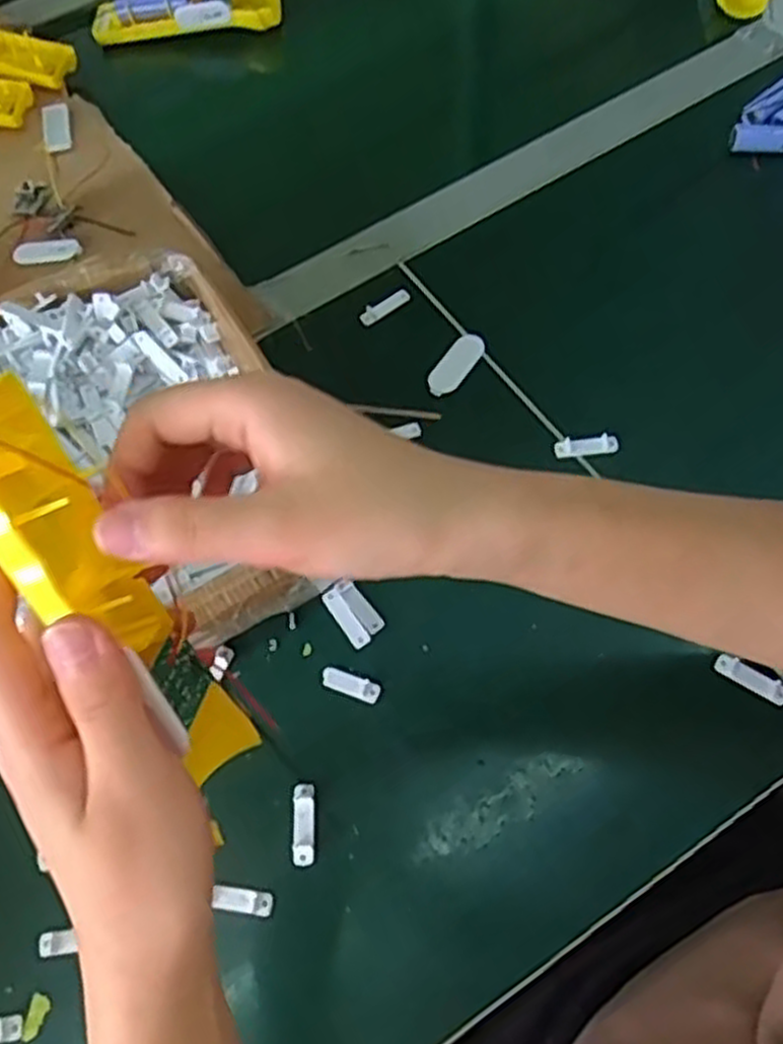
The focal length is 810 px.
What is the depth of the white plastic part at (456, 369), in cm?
52.0
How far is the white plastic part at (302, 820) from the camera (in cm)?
40.1
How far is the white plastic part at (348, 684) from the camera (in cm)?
43.2
